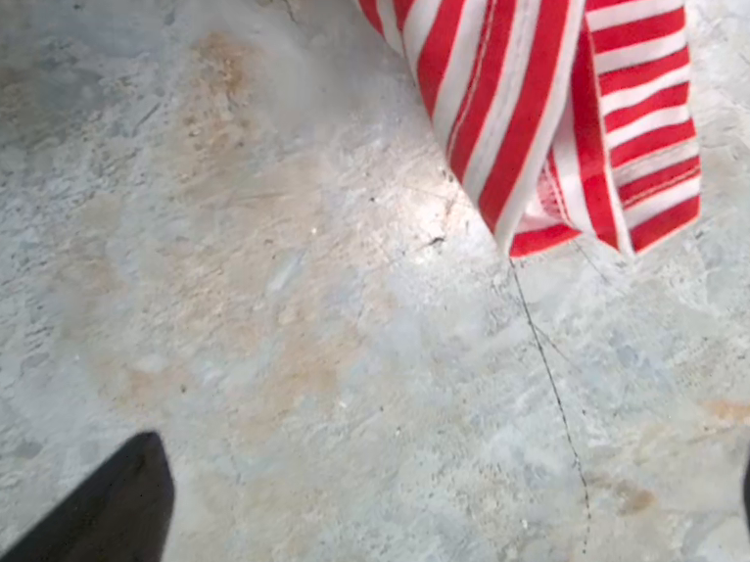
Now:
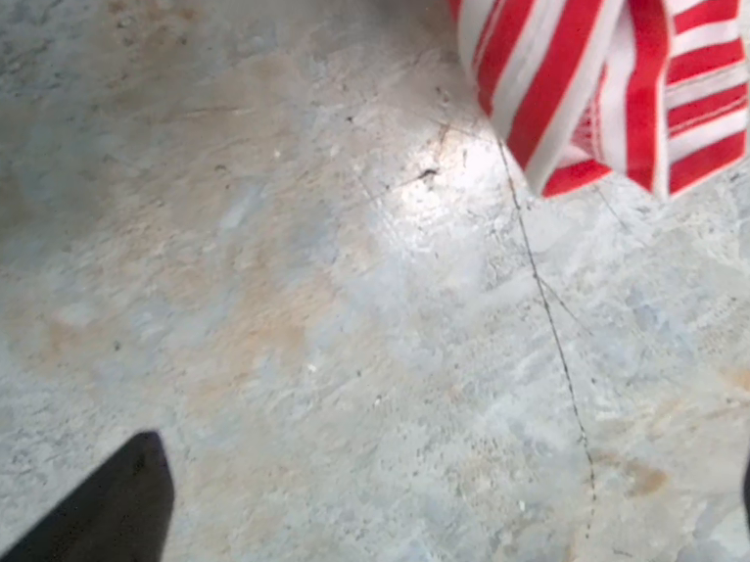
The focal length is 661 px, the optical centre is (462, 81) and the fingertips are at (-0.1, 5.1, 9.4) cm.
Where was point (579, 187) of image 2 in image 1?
[549, 248]
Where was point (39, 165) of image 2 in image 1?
[127, 245]
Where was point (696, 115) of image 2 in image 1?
[655, 184]
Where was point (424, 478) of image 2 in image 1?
[438, 499]
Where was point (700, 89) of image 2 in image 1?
[658, 162]
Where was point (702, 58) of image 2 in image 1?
[658, 137]
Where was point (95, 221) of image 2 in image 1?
[168, 288]
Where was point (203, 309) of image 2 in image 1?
[253, 357]
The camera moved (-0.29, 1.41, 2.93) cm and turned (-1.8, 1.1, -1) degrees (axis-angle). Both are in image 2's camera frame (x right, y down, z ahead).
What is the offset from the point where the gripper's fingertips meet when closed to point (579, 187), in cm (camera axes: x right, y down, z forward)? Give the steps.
Same point in image 1: (549, 248)
Lens distortion: small, but non-square pixels can throw off triangulation
Depth by eye ≈ 14.8 cm
Right of the camera ≈ 2.6 cm
Down from the camera ≈ 2.2 cm
From the fingertips = (right, down, depth) - fingertips = (2.6, 2.2, 14.8) - (-0.1, 5.1, 9.4) = (2.7, -2.9, 5.4) cm
Between the fingers? no
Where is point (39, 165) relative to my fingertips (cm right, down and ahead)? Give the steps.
Same point in image 1: (127, 245)
Lens distortion: small
Corrected for the turn = (127, 245) rotated by (1.8, -1.1, 1) degrees = (111, 219)
Parallax in x = 111 - 39 = 72 px
Pixels from centre = 111 - 462 = -351 px
Depth = (focal length · move right - pixels from centre · move ahead) / parallax = (661 · (-0.29) - (-351) · 2.93) / 72 = (-191.69 - (-1028.43)) / 72 = 836.74 / 72 = 11.6 cm
Right of the camera = (x - centre x) · depth / focal length = (39 - 462) · 11.6 / 661 = -7.4 cm
Down from the camera = (y - centre y) · depth / focal length = (165 - 81) · 11.6 / 661 = 1.5 cm
From the fingertips = (right, down, depth) - fingertips = (-7.4, 1.5, 11.6) - (-0.1, 5.1, 9.4) = (-7.3, -3.6, 2.2) cm
Between the fingers? no
